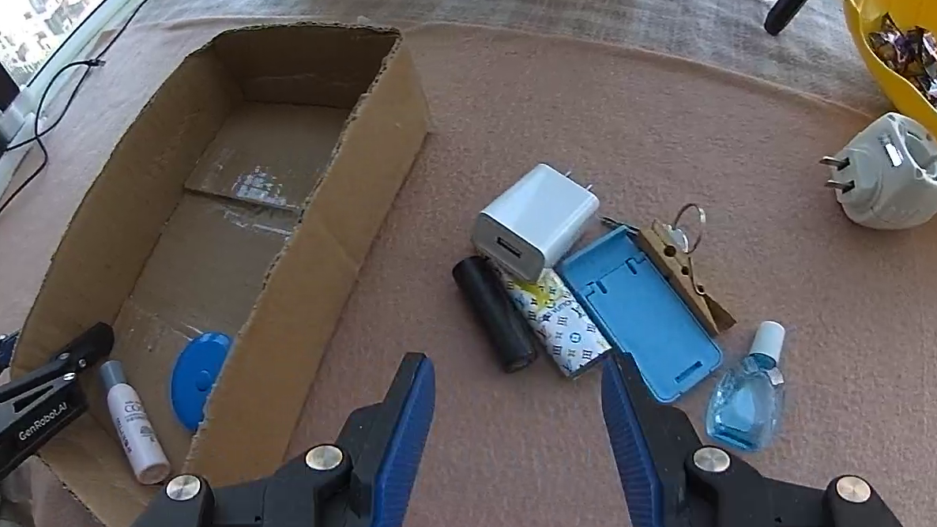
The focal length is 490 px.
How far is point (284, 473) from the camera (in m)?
0.070
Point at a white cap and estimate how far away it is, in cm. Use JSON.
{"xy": [771, 334], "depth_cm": 18.3}
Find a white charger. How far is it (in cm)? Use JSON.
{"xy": [529, 227], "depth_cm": 19.3}
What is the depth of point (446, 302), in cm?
21.7
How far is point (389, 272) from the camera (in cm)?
22.8
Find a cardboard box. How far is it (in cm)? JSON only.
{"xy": [235, 213], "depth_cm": 24.9}
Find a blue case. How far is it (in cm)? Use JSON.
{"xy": [634, 306], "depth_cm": 20.4}
